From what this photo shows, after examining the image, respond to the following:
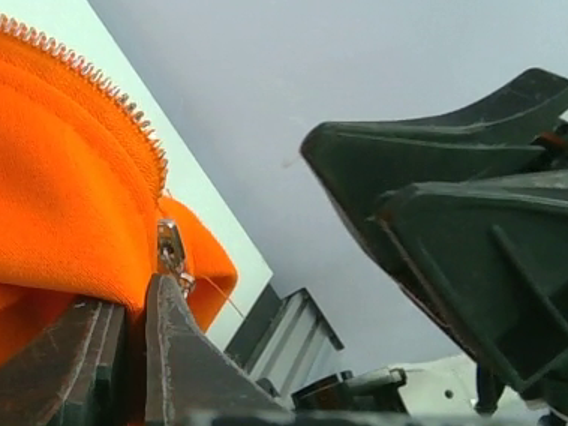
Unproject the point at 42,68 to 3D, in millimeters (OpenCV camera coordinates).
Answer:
(-49, -30, 126)

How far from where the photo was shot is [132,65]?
813 mm

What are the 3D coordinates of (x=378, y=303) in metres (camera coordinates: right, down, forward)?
(0.110, 0.111, 0.827)

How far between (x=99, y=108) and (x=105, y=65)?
2.054ft

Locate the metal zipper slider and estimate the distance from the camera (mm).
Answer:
(171, 249), 146 mm

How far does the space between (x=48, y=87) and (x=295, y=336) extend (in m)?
0.672

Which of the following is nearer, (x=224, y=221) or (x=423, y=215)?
(x=423, y=215)

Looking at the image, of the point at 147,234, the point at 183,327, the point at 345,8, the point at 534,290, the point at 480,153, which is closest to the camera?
the point at 183,327

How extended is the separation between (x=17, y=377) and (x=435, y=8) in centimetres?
71.2

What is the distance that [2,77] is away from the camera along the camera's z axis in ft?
0.404

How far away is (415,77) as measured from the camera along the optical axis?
74.7 centimetres

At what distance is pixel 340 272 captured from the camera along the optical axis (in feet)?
2.713

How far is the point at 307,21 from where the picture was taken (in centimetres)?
75.6

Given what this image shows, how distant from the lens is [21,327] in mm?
123

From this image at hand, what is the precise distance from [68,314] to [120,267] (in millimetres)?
17

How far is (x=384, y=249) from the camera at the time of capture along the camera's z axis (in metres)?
0.254

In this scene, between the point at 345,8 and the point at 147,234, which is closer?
the point at 147,234

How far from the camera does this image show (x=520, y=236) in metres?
0.208
